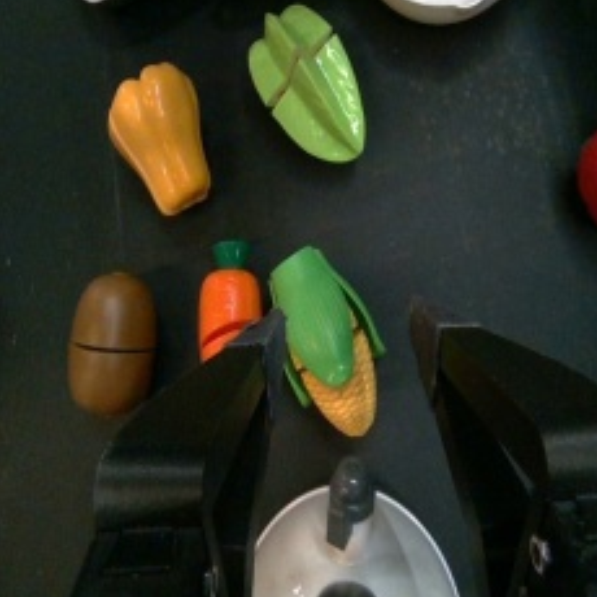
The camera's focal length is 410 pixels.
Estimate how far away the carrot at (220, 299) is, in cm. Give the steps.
True size ≈ 3.2 cm
Edges: (198, 299), (260, 299)
Size in the image = 260 - 198 = 62 px
Distance from the camera = focal length × true size / size in the image = 410 × 3.2 / 62 = 21.2 cm
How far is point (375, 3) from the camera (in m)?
0.26
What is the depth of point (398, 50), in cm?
25.7
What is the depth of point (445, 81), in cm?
25.3
